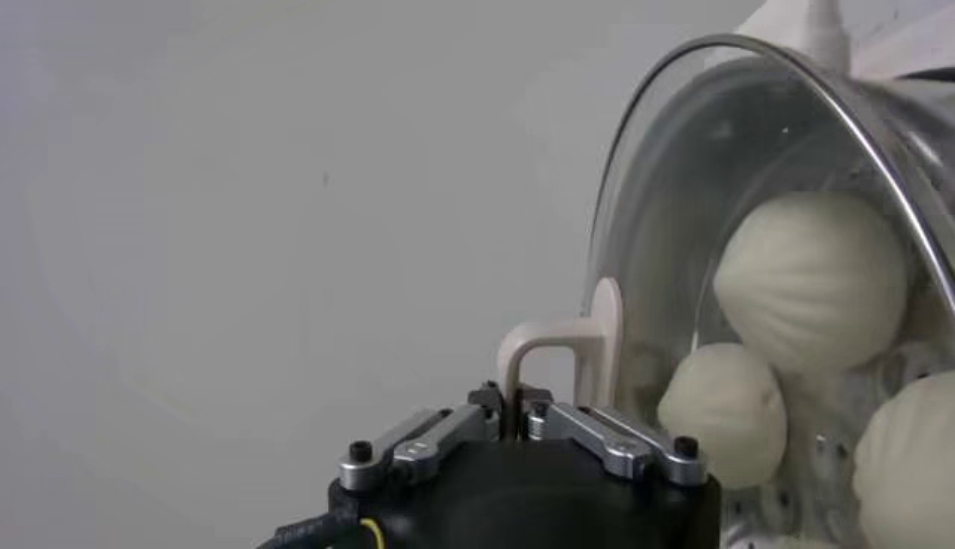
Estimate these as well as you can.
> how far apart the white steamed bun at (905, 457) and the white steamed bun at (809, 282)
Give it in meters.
Approximately 0.073 metres
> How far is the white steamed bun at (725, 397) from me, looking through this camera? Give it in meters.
Approximately 0.249 metres
